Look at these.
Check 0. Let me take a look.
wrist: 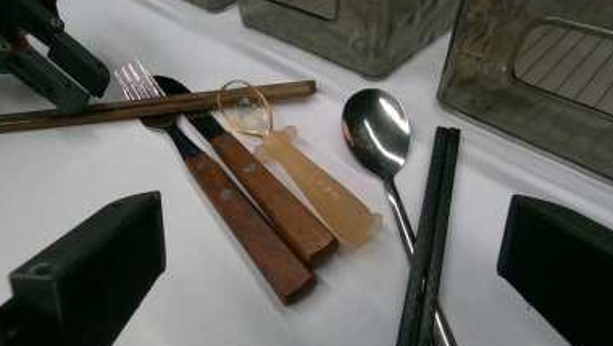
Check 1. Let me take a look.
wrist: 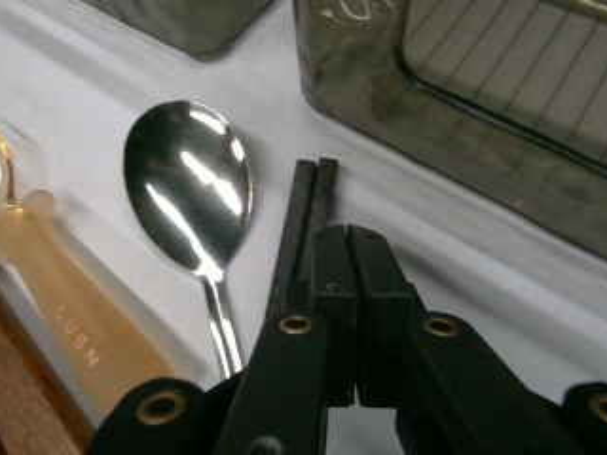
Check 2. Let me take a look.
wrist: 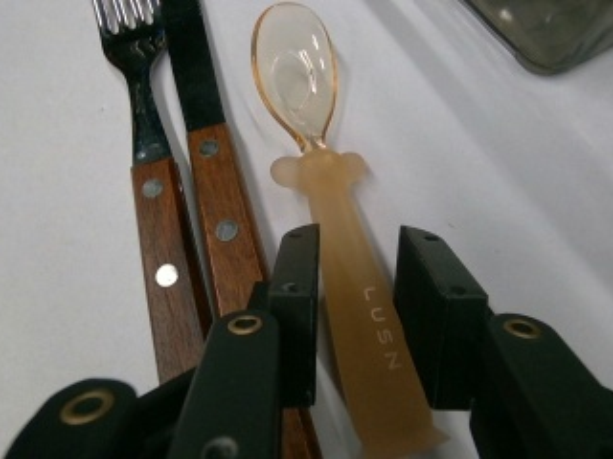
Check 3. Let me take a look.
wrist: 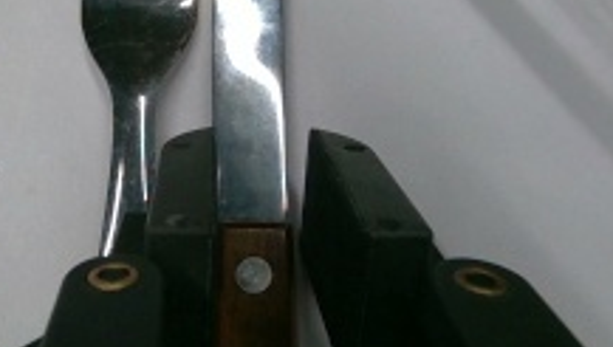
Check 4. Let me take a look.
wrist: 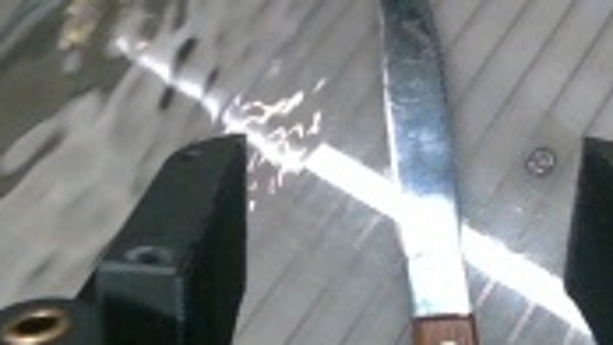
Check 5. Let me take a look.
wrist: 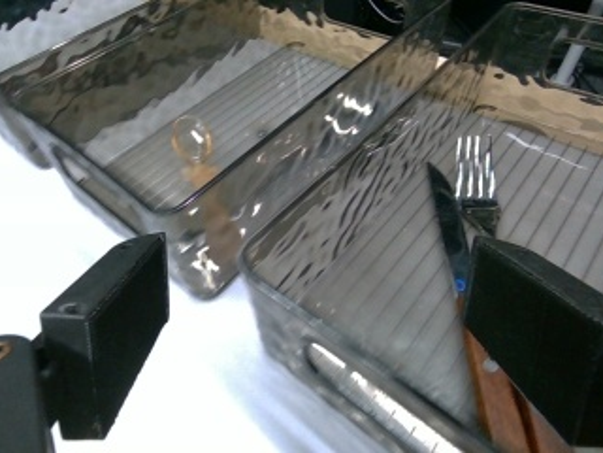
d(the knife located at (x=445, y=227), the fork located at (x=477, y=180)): 5.1 centimetres
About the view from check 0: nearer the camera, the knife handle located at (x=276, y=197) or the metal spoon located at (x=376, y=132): The knife handle
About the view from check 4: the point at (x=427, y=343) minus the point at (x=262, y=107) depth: -3.4 centimetres
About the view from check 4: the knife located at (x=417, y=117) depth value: 19.1 centimetres
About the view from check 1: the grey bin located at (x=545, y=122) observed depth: 12.3 centimetres
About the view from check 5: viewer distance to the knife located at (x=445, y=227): 24.7 centimetres
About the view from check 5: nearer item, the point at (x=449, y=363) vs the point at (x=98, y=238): The point at (x=449, y=363)
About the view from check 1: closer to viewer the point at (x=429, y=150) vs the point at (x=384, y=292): The point at (x=384, y=292)
